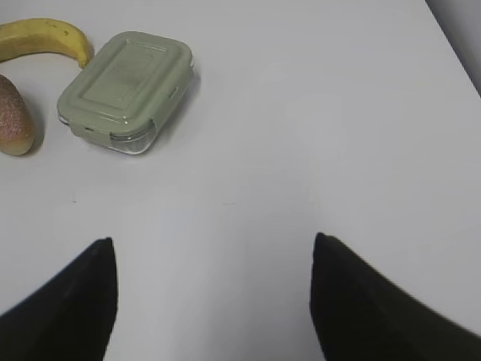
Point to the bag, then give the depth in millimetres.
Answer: I can't find the bag in this picture.
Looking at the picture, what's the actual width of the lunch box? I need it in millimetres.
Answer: approximately 102 mm
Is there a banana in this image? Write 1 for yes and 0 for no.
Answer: 1
